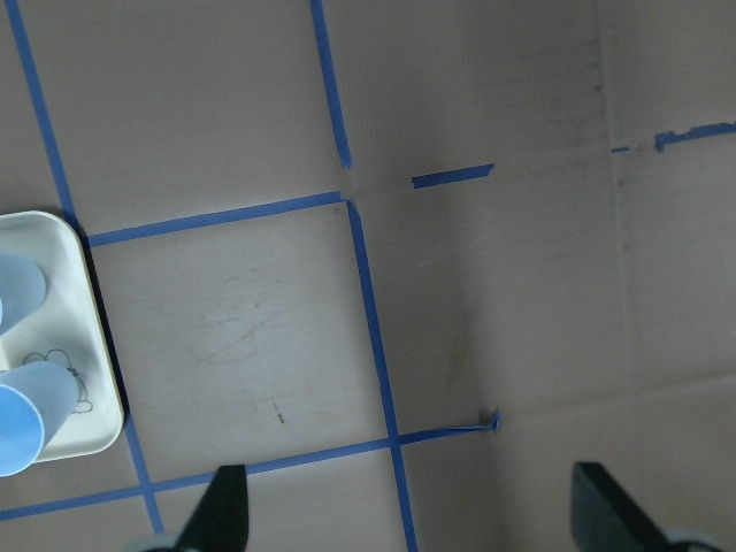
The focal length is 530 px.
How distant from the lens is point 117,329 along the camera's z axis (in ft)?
1.568

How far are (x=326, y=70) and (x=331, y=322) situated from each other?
220 mm

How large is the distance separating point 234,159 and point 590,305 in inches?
13.92

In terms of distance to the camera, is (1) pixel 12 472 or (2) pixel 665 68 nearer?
(1) pixel 12 472

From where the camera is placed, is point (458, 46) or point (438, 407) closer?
point (458, 46)

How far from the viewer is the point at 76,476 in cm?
49.9

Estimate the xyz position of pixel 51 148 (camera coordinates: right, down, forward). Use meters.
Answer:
(-0.270, -0.106, 0.446)

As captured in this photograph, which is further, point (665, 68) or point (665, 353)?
point (665, 353)

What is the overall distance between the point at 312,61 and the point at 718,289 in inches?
17.13

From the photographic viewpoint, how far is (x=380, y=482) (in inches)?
20.58

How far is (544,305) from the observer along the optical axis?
0.502 m

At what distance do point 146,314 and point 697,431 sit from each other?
1.805 ft

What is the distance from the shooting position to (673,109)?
477 millimetres

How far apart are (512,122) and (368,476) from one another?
359mm

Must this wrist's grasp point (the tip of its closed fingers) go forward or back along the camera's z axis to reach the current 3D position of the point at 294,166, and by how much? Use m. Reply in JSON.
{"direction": "forward", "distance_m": 0.302}

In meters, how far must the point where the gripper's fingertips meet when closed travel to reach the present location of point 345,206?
0.335

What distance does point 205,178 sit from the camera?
1.505 ft

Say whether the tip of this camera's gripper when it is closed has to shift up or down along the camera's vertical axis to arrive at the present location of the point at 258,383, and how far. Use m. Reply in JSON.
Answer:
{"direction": "down", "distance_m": 0.042}

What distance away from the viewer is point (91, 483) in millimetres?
502

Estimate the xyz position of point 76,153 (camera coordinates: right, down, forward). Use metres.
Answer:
(-0.250, -0.103, 0.448)

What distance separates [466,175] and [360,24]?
155 millimetres

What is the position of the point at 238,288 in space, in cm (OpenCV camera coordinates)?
(-12.1, 1.1, 47.8)

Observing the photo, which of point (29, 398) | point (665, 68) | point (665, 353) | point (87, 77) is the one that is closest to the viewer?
point (29, 398)

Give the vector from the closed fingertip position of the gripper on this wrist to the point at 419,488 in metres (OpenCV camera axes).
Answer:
(0.034, 0.152, 0.367)

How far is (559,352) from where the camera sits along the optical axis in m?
0.512

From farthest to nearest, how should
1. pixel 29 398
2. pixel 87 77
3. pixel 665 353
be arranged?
pixel 665 353, pixel 87 77, pixel 29 398

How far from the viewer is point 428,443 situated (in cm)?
51.9
